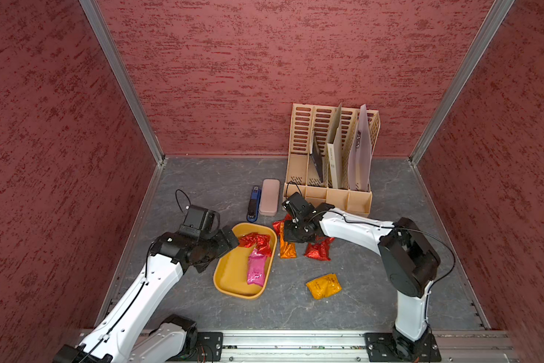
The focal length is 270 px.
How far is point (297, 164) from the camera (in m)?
1.209
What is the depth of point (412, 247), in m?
0.556
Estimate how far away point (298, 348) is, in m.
0.770
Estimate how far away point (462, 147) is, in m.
0.967
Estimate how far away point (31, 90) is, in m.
0.615
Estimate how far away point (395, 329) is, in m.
0.665
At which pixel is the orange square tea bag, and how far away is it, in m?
(324, 286), 0.840 m
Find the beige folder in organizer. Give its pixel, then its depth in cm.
(335, 160), 91.8 cm
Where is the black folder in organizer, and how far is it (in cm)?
(316, 157), 104.4 cm
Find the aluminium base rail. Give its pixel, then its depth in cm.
(295, 348), 77.0 cm
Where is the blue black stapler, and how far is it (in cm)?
(251, 216), 102.0 cm
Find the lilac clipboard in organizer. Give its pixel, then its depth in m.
(359, 169), 1.189 m
